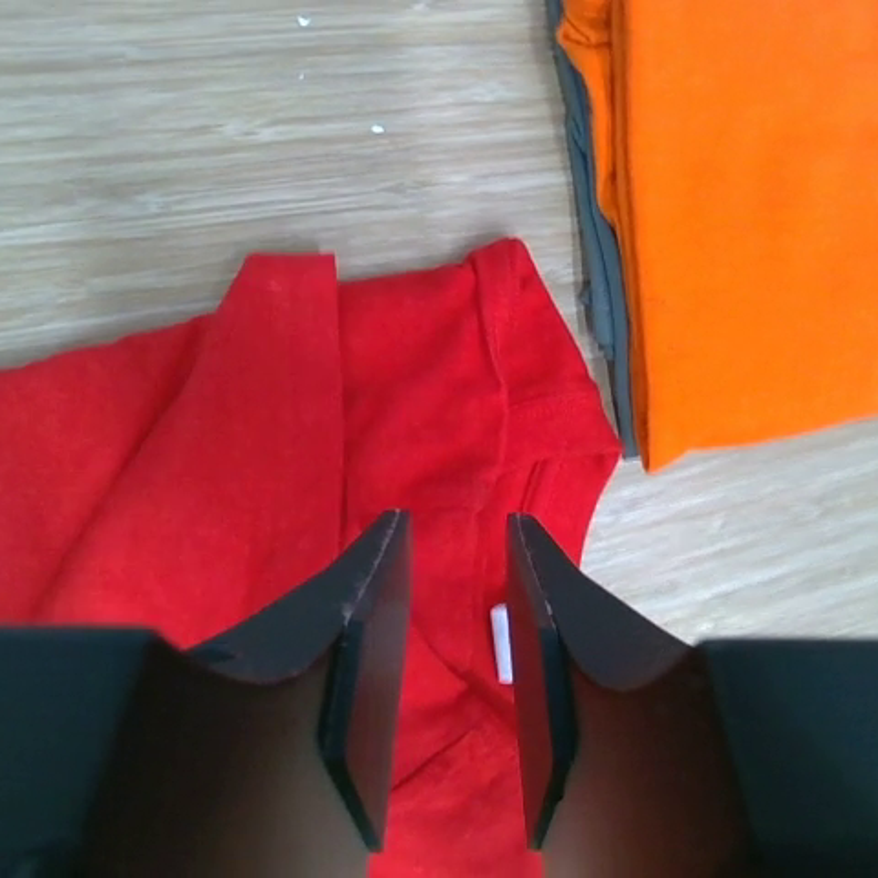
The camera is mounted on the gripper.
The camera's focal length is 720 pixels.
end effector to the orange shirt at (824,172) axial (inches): 5.6
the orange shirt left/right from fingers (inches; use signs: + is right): +4.9
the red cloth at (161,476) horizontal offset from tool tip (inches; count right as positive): -3.6
